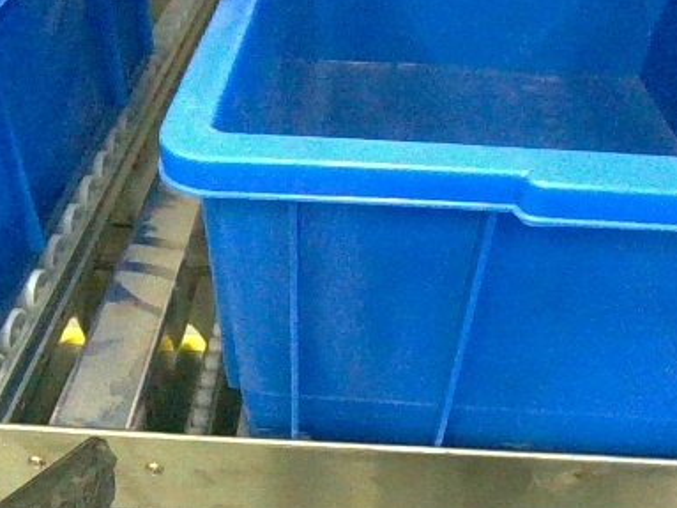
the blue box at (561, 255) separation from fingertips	6.3 inches
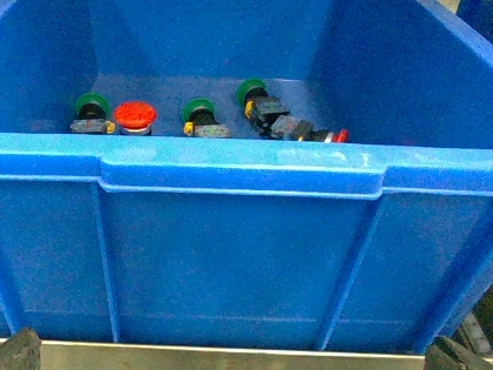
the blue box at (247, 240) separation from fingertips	5.3 inches
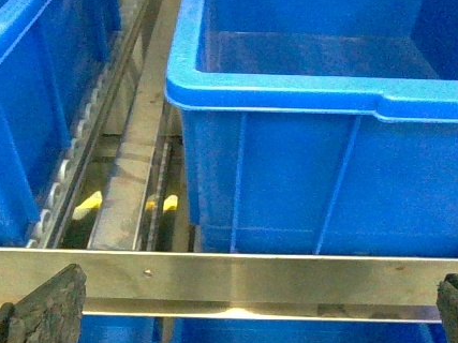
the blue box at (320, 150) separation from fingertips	6.4 inches
